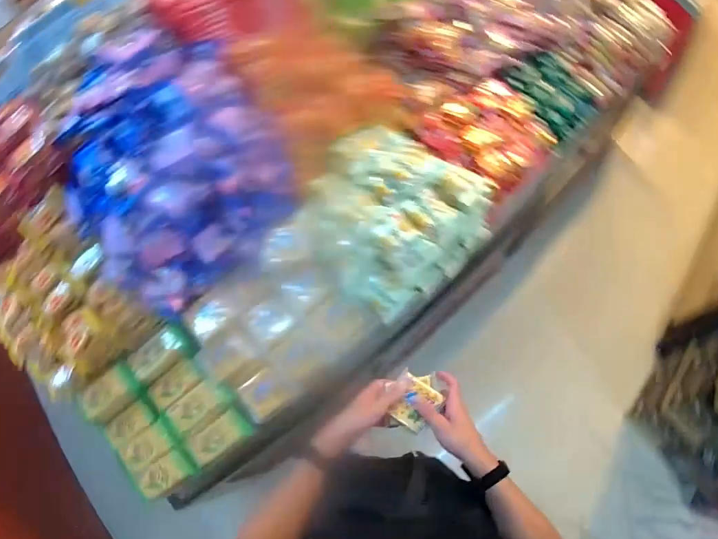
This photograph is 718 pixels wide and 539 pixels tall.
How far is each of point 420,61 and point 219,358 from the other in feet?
2.49

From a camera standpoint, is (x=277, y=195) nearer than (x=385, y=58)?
Yes

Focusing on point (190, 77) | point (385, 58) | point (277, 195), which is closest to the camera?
point (190, 77)

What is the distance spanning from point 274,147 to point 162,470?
24.45 inches

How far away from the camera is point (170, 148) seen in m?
0.58

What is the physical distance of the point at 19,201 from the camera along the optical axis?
0.55 meters

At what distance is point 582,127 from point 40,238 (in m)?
1.26

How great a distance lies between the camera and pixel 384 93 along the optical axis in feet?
2.73

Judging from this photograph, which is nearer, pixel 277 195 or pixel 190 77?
pixel 190 77

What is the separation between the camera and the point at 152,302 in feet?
2.17

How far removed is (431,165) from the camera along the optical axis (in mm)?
716

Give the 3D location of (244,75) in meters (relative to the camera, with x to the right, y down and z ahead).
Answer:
(-0.190, -0.325, 0.637)

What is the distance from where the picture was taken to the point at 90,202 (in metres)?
0.57

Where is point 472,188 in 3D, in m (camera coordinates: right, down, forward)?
(0.200, -0.140, 0.714)

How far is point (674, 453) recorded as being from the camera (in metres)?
1.10

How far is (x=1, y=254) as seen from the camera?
56.3cm

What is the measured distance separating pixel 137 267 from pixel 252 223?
0.21 metres

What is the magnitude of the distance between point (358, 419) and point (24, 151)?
0.71 metres

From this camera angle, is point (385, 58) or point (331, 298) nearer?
point (331, 298)

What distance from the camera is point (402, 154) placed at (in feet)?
2.38

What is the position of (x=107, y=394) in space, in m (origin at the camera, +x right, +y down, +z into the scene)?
(-0.443, 0.232, 0.637)

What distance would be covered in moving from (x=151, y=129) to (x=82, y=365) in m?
0.42

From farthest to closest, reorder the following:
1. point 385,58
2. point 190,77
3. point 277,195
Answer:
point 385,58
point 277,195
point 190,77
